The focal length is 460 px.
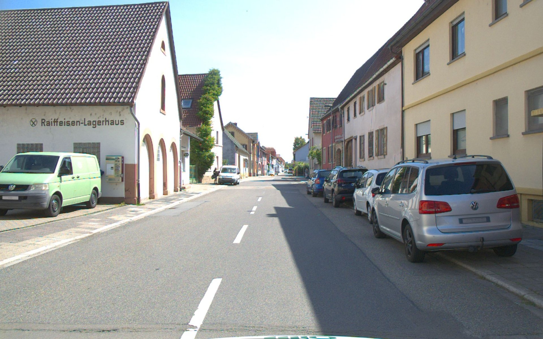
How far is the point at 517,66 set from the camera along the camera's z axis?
11564mm

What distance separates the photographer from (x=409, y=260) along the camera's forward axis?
7.79 meters

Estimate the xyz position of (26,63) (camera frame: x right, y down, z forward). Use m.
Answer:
(-11.60, -4.55, 21.21)

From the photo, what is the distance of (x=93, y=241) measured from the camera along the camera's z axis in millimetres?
9834

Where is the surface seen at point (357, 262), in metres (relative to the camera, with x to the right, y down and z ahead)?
(1.36, 1.51, 7.59)

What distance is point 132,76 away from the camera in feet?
64.3

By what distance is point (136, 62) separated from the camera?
2048cm

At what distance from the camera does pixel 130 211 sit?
54.5 feet

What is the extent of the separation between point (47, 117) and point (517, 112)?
17497 millimetres

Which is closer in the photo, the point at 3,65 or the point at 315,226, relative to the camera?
the point at 315,226

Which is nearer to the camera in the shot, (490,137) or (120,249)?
(120,249)

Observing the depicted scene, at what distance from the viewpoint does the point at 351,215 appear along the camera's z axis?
15.1m

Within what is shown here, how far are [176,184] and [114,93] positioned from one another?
1119 cm

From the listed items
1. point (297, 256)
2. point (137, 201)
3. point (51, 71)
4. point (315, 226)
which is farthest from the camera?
point (51, 71)

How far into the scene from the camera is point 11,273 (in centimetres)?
686

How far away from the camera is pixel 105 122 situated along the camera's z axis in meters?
19.3

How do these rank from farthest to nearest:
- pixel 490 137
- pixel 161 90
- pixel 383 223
pixel 161 90 > pixel 490 137 > pixel 383 223

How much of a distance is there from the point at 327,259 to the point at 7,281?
4.87 metres

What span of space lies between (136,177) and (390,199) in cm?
1306

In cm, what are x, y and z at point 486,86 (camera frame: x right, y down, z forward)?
(607, -223, 1318)

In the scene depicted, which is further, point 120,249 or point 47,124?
point 47,124

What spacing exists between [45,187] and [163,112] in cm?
1143

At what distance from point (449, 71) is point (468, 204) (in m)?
10.2
